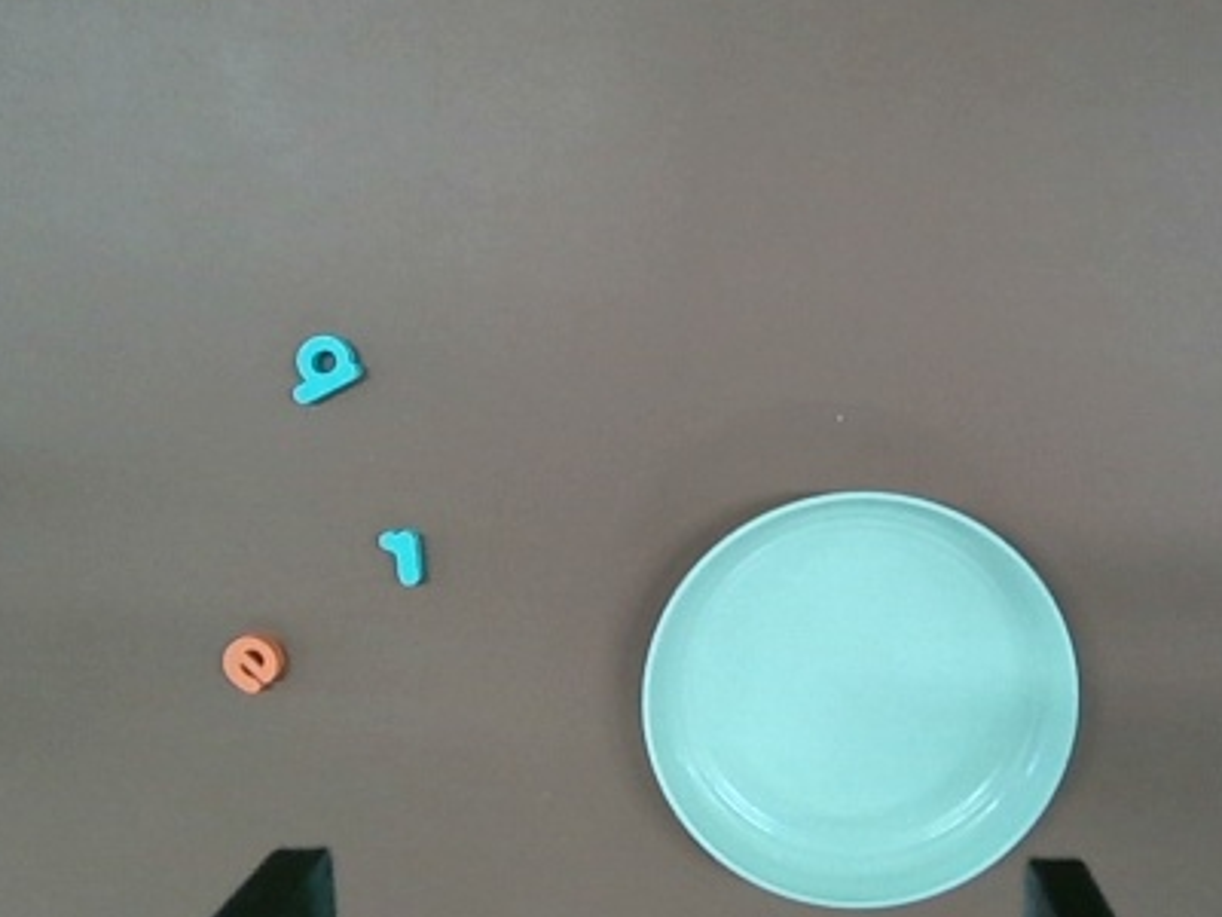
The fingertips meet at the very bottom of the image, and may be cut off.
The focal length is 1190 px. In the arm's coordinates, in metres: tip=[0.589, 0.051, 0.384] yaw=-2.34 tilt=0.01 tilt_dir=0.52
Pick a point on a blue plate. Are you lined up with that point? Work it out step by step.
Blue plate: at (859, 670)
Spot straight below the gripper: (743, 488)
Error right in the image ≈ 0.053 m
Error up in the image ≈ -0.086 m
Image right, in the arm's axes = (cos(yaw), sin(yaw)) = (cos(-2.34), sin(-2.34)) = (-0.696, -0.718)
Image up, in the arm's axes = (-sin(yaw), cos(yaw)) = (0.718, -0.696)
Move = error right * image right + error up * image up = 0.053 * (-0.696, -0.718) + (-0.086) * (0.718, -0.696) = (-0.099, 0.022) m
Goal = tip + move = (0.589, 0.051) + (-0.099, 0.022) = (0.490, 0.073) m
Distance to move = sqrt((-0.099)^2 + 0.022^2) = 0.101 m
Lined up (within 0.02 m)? 0.101 >= 0.02, so no
